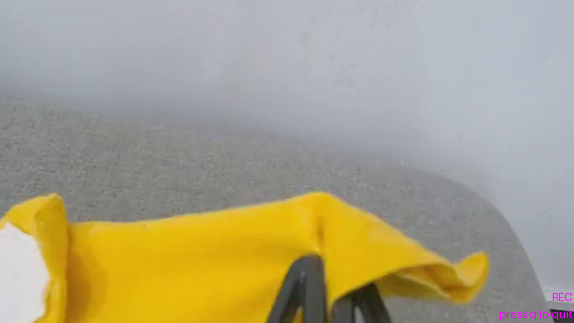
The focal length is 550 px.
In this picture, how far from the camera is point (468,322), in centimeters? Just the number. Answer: 31.8
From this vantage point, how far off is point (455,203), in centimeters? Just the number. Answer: 39.7
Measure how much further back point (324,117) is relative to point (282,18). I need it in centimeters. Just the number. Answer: 7.1
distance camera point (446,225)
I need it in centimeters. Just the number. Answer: 37.2
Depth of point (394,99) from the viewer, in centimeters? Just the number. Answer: 45.2
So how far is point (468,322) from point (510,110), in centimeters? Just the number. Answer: 21.4
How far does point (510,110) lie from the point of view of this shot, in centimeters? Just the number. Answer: 45.7
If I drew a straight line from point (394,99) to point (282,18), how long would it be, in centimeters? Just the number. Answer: 11.7
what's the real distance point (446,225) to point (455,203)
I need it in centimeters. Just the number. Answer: 3.1
